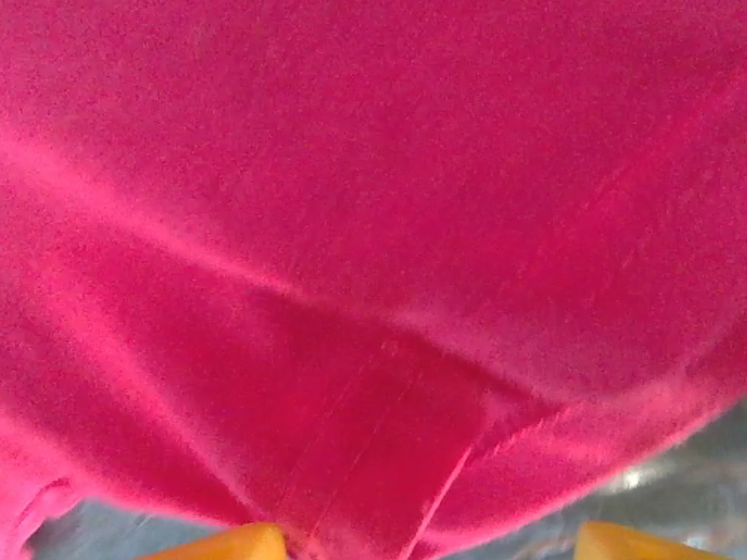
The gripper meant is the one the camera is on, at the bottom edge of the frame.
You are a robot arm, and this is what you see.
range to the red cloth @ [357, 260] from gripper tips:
4.9 centimeters
